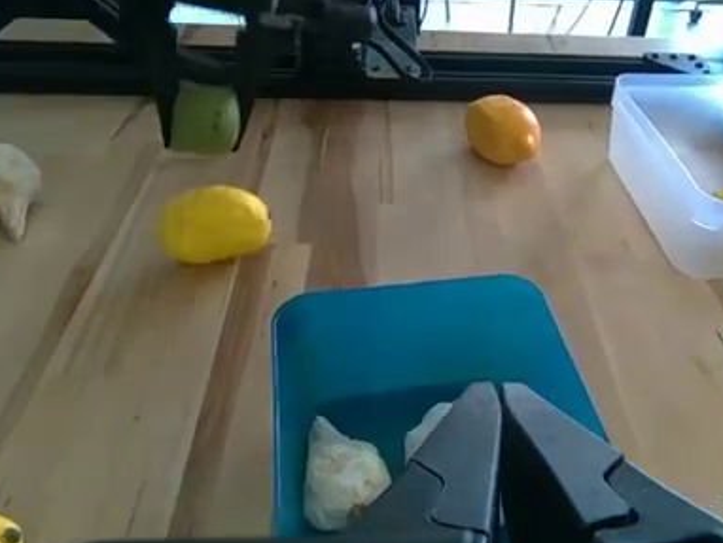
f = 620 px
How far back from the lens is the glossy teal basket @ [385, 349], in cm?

Close to 30.9cm.

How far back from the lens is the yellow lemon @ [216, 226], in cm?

Close to 38.1cm.

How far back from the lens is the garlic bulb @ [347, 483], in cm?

Close to 24.6cm.

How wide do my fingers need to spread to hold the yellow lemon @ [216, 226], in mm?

Around 46mm across.

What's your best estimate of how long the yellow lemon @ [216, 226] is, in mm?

Best guess, 67mm.

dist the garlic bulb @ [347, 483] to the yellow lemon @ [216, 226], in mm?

It's about 209mm.

